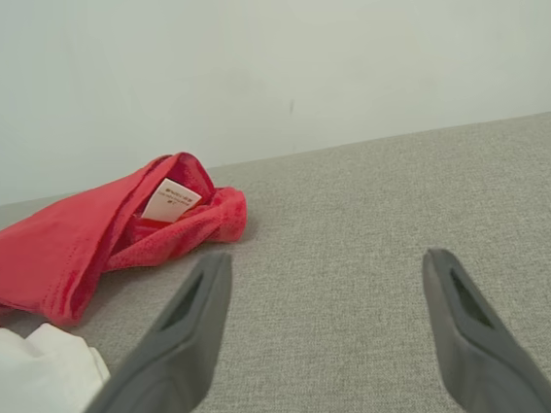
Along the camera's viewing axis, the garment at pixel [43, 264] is 29.3 cm out.
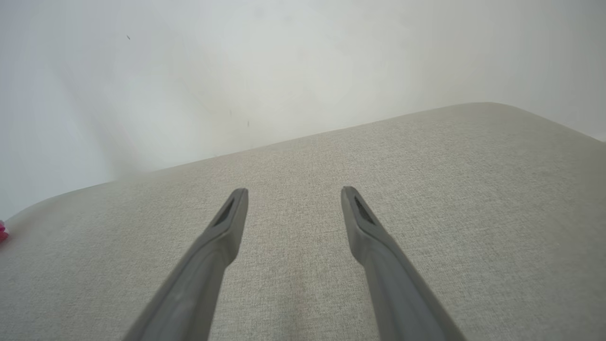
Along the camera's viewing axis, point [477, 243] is 17.0 cm out.
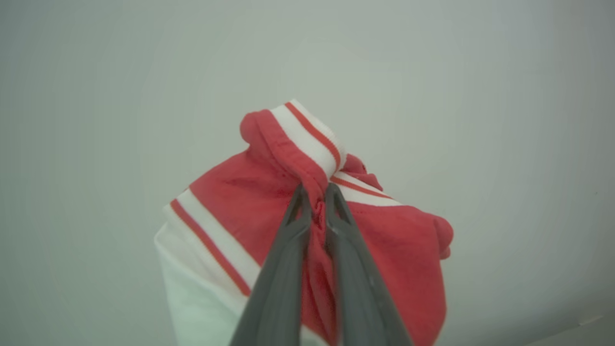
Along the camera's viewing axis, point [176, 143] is 43.2 cm out.
